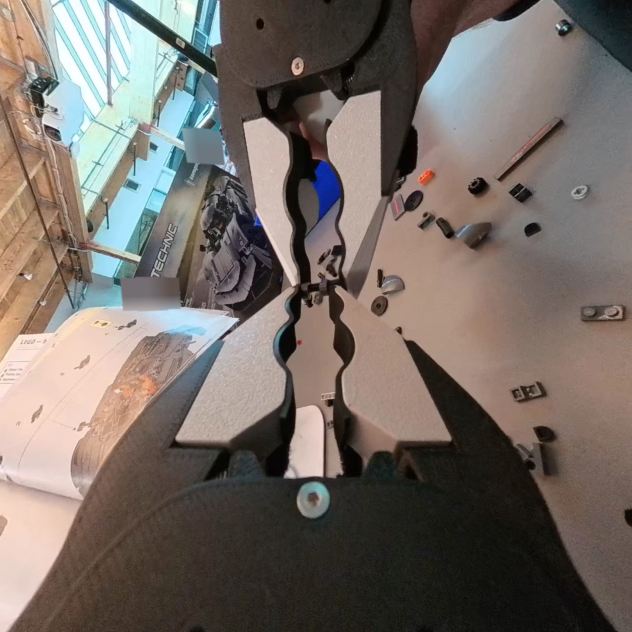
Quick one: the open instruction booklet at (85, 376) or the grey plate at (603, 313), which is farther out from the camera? open instruction booklet
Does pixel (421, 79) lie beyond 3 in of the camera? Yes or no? yes
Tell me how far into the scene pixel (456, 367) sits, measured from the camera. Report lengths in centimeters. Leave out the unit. 20.7
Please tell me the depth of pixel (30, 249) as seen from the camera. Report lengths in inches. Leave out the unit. 175.0
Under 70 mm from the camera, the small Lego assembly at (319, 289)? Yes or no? no
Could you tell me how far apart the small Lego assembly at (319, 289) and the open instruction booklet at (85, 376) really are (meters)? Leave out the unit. 0.292
